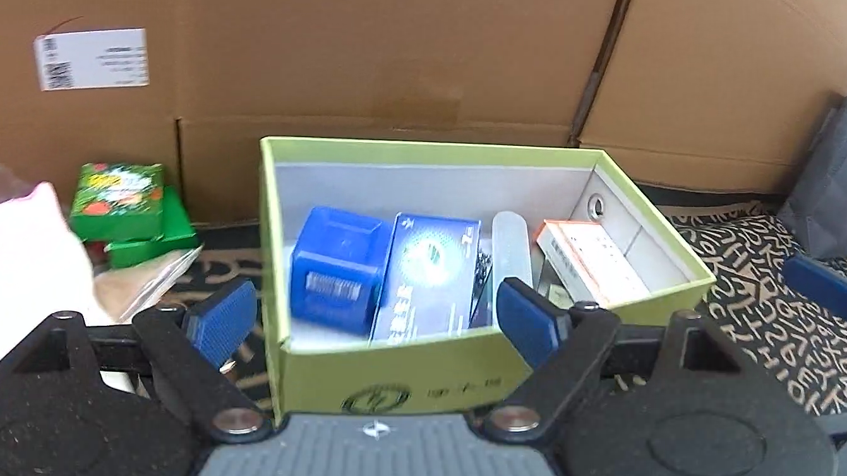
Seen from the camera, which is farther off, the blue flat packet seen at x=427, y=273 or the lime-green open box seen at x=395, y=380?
The blue flat packet
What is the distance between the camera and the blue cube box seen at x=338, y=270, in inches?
10.3 inches
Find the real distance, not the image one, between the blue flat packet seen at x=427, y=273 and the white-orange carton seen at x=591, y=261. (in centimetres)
12.1 centimetres
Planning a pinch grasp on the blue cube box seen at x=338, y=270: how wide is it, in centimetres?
5.4 centimetres
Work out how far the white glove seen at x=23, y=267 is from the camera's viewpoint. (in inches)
8.3 inches
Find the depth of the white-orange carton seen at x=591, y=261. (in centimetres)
29.8 centimetres
